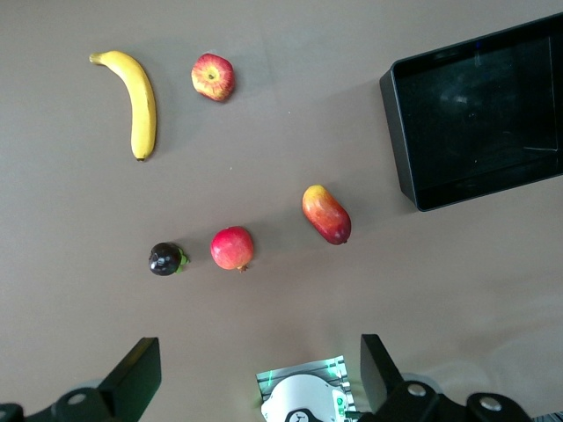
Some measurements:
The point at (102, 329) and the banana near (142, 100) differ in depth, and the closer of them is the banana near (142, 100).
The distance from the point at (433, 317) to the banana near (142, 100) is 0.709 m.
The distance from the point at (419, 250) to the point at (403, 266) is 0.046 m.
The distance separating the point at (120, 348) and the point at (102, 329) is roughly 0.057 m.
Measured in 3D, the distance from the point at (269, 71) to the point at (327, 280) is 0.415 m.
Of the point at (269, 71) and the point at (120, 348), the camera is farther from the point at (120, 348).
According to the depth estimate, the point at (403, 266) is 0.691 m from the camera.
